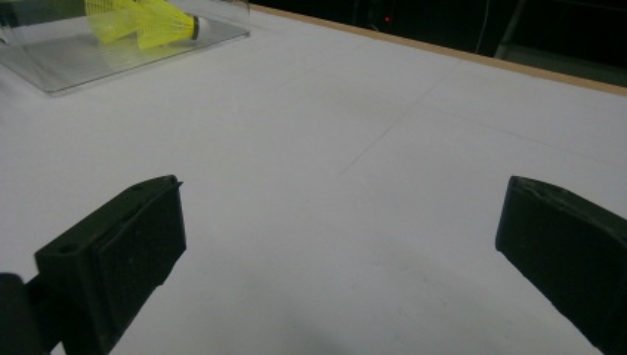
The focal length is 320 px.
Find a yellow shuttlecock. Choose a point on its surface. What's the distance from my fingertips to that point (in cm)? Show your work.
Where the fingertips would meet: at (338, 196), depth: about 11.2 cm
Yellow shuttlecock: at (114, 15), depth: about 29.4 cm
Forward = object depth - fingertip depth = 29.4 - 11.2 = 18.2 cm
Right of the fingertips: about -19.1 cm
Down from the fingertips: about -15.5 cm
Total distance = sqrt(forward^2 + right^2 + down^2) = sqrt(18.2^2 + (-19.1)^2 + (-15.5)^2) = 30.6 cm
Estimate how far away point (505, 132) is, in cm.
26.6
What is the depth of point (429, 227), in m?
0.181
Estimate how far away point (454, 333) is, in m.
0.135
